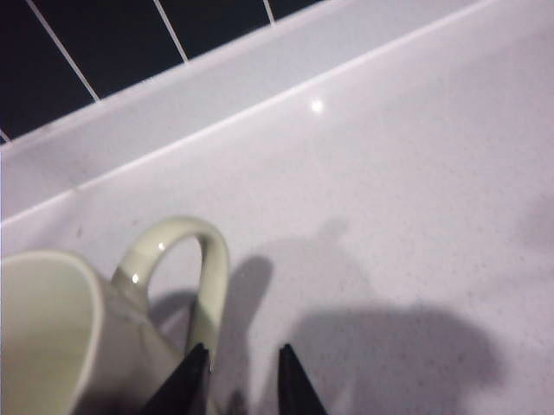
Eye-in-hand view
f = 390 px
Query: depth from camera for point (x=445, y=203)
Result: Relative to the camera, point (x=445, y=203) sits at a depth of 8.1 in.
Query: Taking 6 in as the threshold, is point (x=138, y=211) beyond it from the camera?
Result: Yes.
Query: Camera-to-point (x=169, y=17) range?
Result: The distance from the camera to point (x=169, y=17) comes out to 11.8 in.
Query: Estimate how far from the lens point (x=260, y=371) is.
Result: Point (x=260, y=371) is at a depth of 6.7 in.
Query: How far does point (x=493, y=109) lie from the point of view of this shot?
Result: Measured from the camera, point (x=493, y=109) is 9.8 in away.
